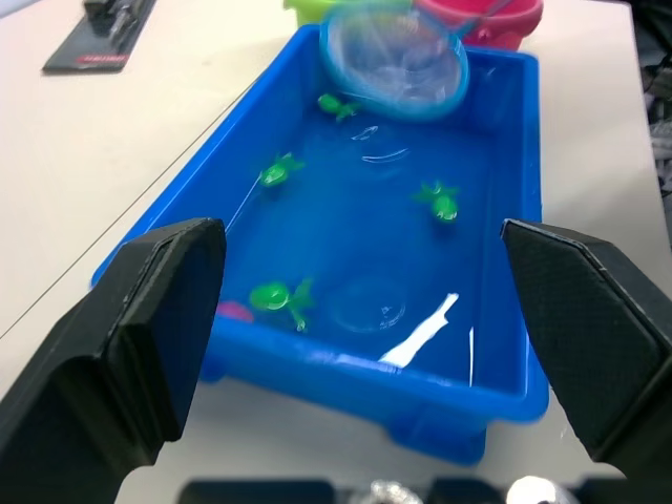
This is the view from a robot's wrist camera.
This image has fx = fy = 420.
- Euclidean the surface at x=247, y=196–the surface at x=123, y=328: 0.25 m
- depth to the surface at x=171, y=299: 0.06 m
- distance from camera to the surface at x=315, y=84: 0.34 m
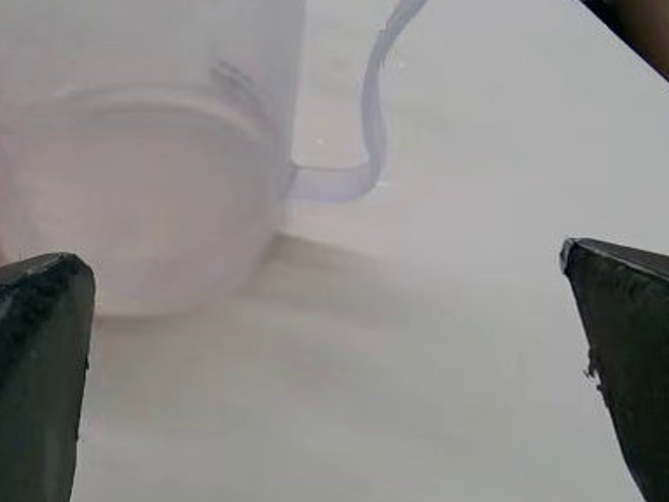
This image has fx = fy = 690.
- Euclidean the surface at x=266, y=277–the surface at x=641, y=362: 0.11 m
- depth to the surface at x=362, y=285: 0.18 m
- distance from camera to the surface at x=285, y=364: 0.17 m
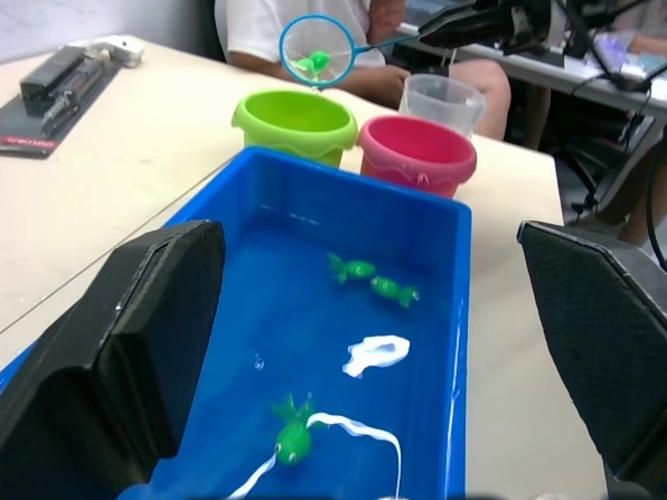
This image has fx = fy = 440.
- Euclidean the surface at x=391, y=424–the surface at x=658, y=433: 0.21 m
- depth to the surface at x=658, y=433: 0.06 m
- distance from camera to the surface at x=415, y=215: 0.35 m
